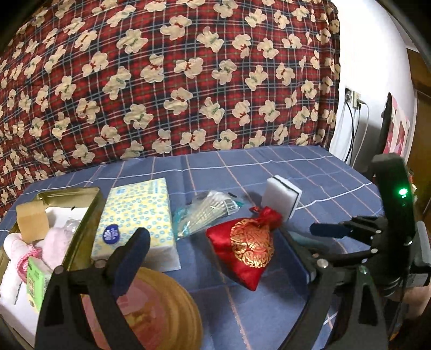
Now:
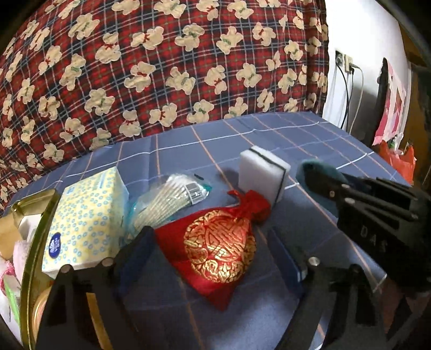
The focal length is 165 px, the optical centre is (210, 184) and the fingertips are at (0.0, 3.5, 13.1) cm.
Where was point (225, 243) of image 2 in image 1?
[257, 239]
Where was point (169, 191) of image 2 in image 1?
[211, 202]
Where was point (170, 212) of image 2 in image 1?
[212, 218]
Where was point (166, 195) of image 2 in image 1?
[209, 205]
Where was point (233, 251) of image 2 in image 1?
[263, 245]
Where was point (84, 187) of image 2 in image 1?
[138, 190]
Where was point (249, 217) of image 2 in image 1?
[269, 225]
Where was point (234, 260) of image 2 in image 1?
[263, 251]
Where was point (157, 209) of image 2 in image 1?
[202, 215]
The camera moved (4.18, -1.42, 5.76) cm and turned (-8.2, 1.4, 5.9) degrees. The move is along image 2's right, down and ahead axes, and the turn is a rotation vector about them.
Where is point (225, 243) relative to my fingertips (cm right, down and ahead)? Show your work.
In image 1: (257, 239)
Lens distortion: small
With the camera's turn undone = (257, 239) rotated by (8.2, -1.4, -5.9) degrees = (255, 209)
Parallax in y = 209 - 243 = -34 px
Pixels from centre = 209 - 184 = 25 px
Depth = (focal length * move down - pixels from centre * move ahead) / parallax = (165 * (-1.42) - 25 * 5.76) / (-34) = (-234.3 - 144) / (-34) = -378.3 / (-34) = 11.1 cm
Right of the camera ~ 1.0 cm
Down from the camera ~ 4.2 cm
From the fingertips = (right, down, depth) - fingertips = (1.0, 4.2, 11.1) - (0.0, 3.5, 13.1) = (1.0, 0.7, -2.0) cm
Between the fingers? yes
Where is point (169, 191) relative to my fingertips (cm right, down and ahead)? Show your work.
In image 1: (211, 202)
Lens distortion: small
With the camera's turn undone = (211, 202) rotated by (8.2, -1.4, -5.9) degrees = (208, 178)
Parallax in x = 208 - 169 = 39 px
Pixels from centre = 208 - 210 = -2 px
Depth = (focal length * move right - pixels from centre * move ahead) / parallax = (165 * 4.18 - (-2) * 5.76) / 39 = (689.7 - (-11.52)) / 39 = 701.22 / 39 = 18.0 cm
Right of the camera ~ -4.7 cm
Down from the camera ~ 0.8 cm
From the fingertips = (right, down, depth) - fingertips = (-4.7, 0.8, 18.0) - (0.0, 3.5, 13.1) = (-4.7, -2.7, 4.9) cm
Between the fingers? no
